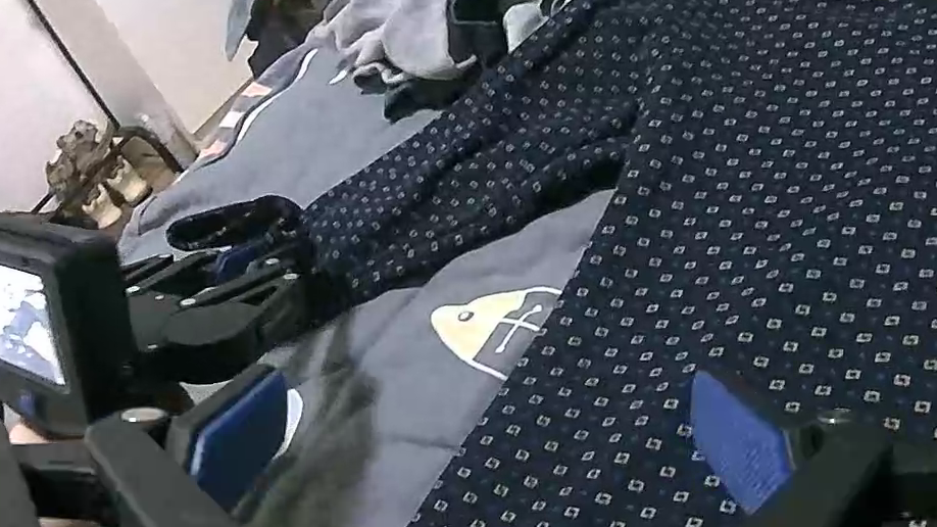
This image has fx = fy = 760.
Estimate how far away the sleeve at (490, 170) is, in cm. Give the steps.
True size: about 25.0 cm
Endpoints: (320, 303), (661, 39)
Size in pixels = sqrt((661 - 320)^2 + (303 - 39)^2) = 431 px
Depth = focal length * true size / size in pixels = 760 * 25.0 / 431 = 44.1 cm
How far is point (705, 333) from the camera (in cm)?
29.3
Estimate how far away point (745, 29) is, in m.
0.431
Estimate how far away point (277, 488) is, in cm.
35.2
